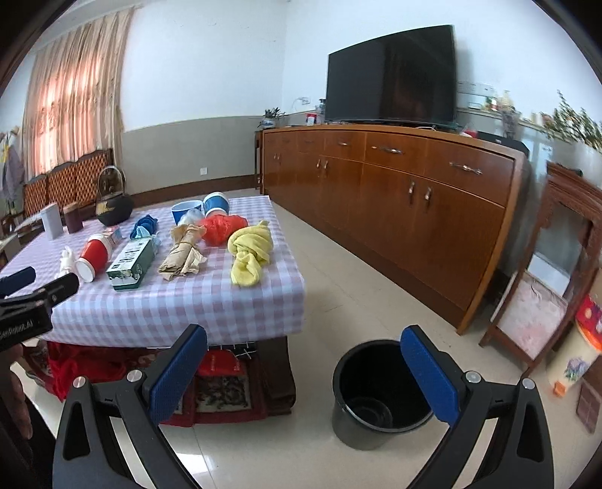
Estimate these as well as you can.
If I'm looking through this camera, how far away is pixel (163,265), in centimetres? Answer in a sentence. The z-distance from the camera to pixel (163,265) is 32.4 cm.
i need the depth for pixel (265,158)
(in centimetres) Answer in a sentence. Pixel (265,158) appears at a camera distance of 226.8 cm.
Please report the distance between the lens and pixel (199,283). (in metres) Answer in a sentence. The distance between the lens and pixel (199,283) is 0.317 m.
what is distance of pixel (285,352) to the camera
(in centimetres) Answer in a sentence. The distance from the camera to pixel (285,352) is 46.2 cm.
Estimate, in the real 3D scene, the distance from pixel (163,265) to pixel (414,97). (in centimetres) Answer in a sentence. A string stretched from pixel (163,265) to pixel (414,97) would measure 139.2 cm.
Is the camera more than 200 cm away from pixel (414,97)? nope
